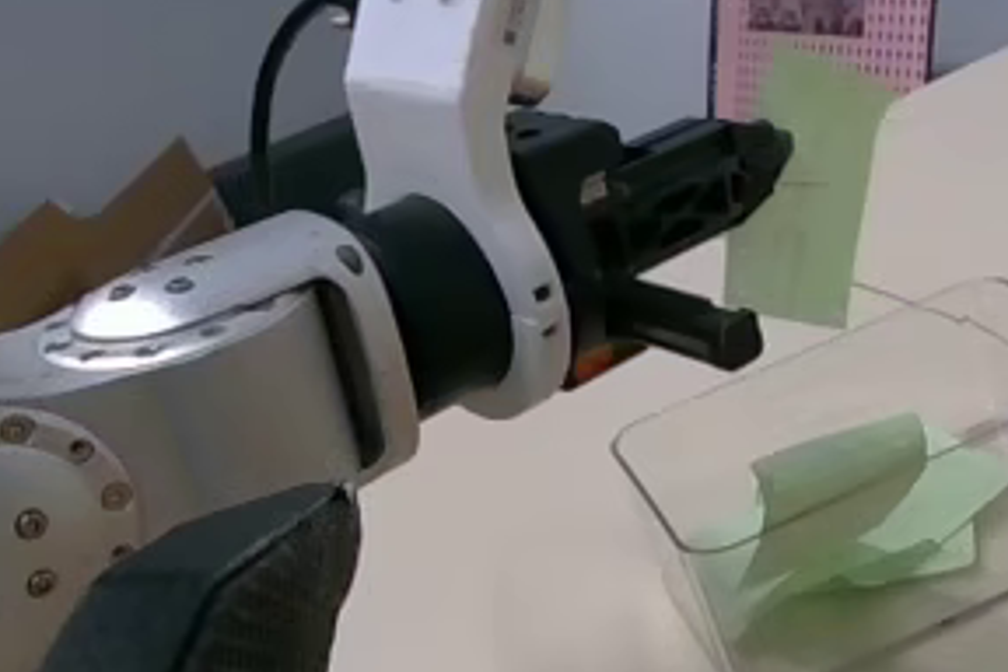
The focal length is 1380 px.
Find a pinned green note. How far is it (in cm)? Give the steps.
Location: (789, 260)
Edge pixels: (780, 317), (832, 63)
Size in pixels = sqrt((832 - 780)**2 + (317 - 63)**2) = 259 px
Physical size ~ 7.1 cm
Depth = focal length * physical size / size in pixels = 1380 * 7.1 / 259 = 37.8 cm
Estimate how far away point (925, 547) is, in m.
0.401
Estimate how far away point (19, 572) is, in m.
0.220
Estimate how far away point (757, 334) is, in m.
0.337
